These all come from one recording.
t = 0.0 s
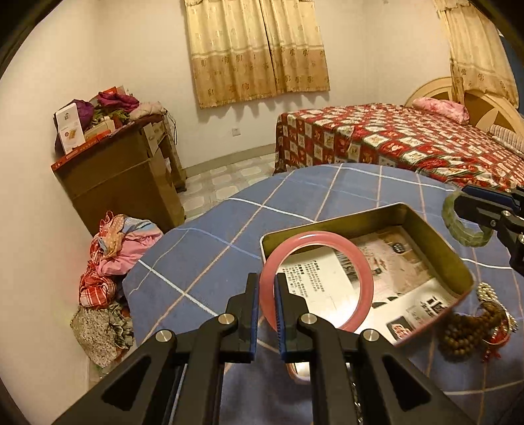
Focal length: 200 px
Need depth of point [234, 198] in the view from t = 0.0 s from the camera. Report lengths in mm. 360 mm
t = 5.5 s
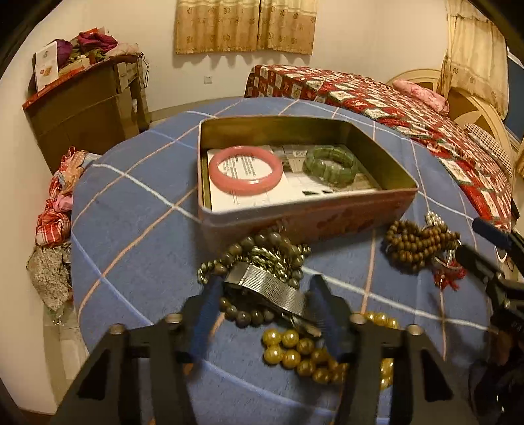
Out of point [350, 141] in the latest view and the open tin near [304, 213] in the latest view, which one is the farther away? Point [350, 141] in the latest view
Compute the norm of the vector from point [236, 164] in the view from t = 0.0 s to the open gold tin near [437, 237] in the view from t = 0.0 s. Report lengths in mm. 2179 mm
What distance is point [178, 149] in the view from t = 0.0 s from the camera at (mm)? 1984 mm
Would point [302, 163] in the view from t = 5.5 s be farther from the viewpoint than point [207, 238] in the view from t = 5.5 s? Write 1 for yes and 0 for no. 1
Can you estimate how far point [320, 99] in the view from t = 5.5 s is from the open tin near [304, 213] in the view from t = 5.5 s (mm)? 765 mm
